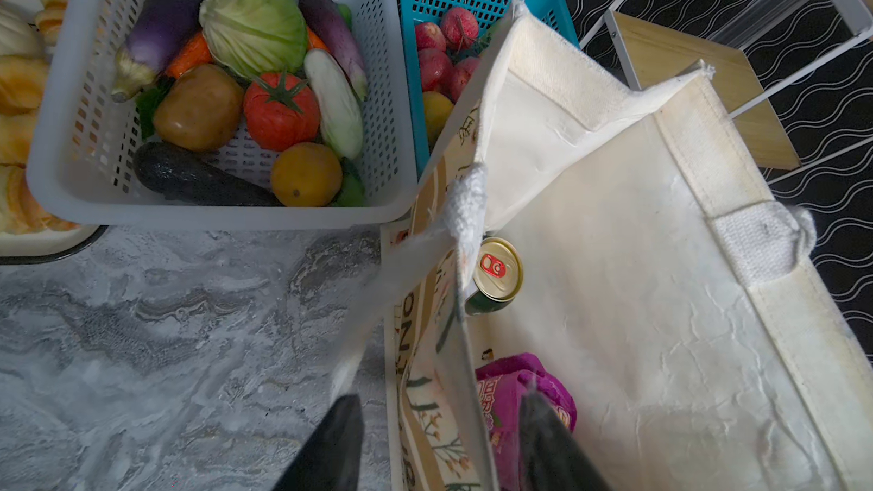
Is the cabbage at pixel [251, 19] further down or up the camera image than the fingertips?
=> up
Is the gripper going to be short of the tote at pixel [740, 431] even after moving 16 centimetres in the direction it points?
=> no
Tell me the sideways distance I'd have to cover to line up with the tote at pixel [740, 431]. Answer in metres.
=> right by 0.191 metres
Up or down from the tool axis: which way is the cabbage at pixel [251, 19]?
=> up
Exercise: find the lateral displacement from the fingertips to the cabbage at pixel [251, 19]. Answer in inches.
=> left by 7.0 inches
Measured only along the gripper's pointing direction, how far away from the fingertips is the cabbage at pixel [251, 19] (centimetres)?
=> 32.7 centimetres
